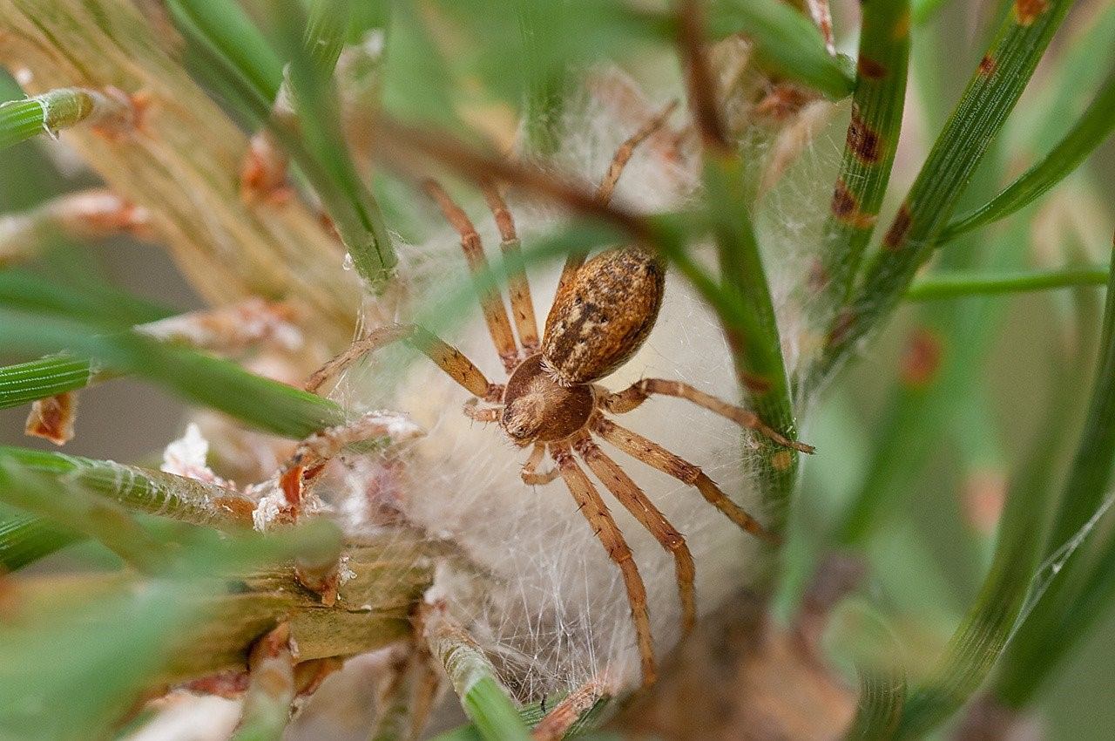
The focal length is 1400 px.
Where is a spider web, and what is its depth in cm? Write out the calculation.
Location: (545, 526)
Edge pixels: (501, 674), (661, 103)
Size in the image = √((661 - 501)² + (674 - 103)²) = 593 px
Actual size ≈ 1.5 cm
Distance = focal length × actual size / size in the image = 1400 × 1.5 / 593 = 3.5 cm
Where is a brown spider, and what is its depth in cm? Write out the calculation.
Location: (570, 387)
Edge pixels: (432, 182), (695, 620)
Size in the image = √((695 - 432)² + (620 - 182)²) = 511 px
Actual size ≈ 1.4 cm
Distance = focal length × actual size / size in the image = 1400 × 1.4 / 511 = 3.8 cm
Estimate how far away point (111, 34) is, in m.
0.031
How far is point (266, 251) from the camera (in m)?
0.034
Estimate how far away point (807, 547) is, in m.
0.040
